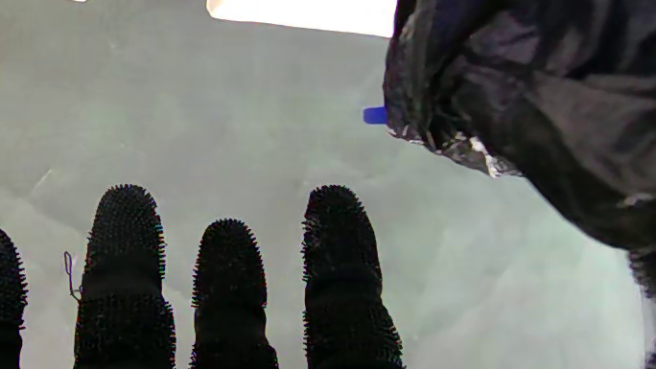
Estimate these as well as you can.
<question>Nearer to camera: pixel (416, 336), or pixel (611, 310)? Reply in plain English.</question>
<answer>Of the two, pixel (416, 336) and pixel (611, 310), the one nearest the camera is pixel (416, 336).</answer>
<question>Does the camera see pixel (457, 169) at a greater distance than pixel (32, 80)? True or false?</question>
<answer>true</answer>
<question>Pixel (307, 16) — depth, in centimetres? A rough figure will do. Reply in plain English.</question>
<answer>The distance from the camera to pixel (307, 16) is 59 centimetres.</answer>
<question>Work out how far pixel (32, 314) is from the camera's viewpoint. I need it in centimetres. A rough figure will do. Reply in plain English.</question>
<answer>Along the camera's viewing axis, pixel (32, 314) is 42 centimetres out.</answer>
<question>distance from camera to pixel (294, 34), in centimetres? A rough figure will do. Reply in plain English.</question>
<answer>From the viewpoint of this photo, pixel (294, 34) is 58 centimetres away.</answer>
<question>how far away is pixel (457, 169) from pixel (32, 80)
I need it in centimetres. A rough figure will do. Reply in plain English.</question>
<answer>The real-world distance between pixel (32, 80) and pixel (457, 169) is approximately 53 centimetres.</answer>
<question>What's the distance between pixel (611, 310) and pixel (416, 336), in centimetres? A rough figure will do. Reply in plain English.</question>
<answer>Between pixel (611, 310) and pixel (416, 336), the distance is 51 centimetres.</answer>
